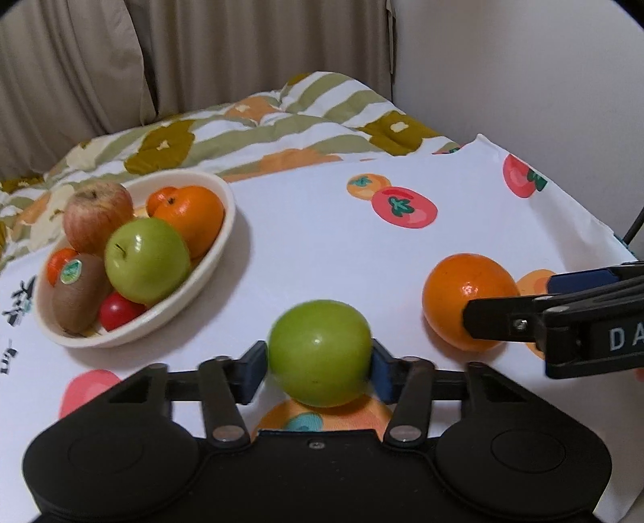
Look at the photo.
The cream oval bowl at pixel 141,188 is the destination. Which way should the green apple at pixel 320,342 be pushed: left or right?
Left

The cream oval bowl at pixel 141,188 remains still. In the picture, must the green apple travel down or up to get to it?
Up

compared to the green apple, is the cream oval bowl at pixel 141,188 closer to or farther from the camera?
Farther

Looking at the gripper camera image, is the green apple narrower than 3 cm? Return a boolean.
False

